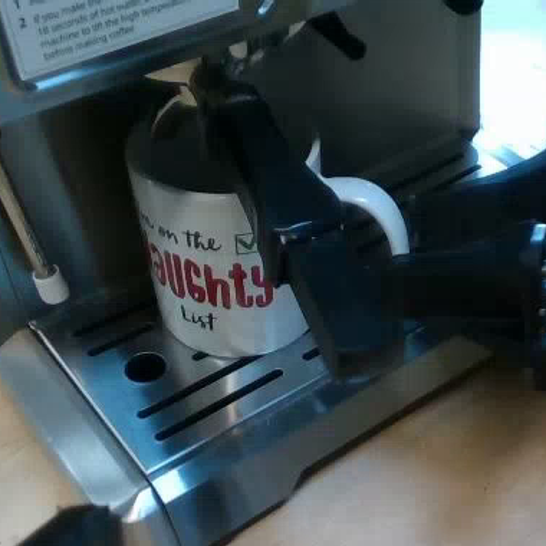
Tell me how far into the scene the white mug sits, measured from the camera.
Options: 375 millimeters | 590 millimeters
375 millimeters
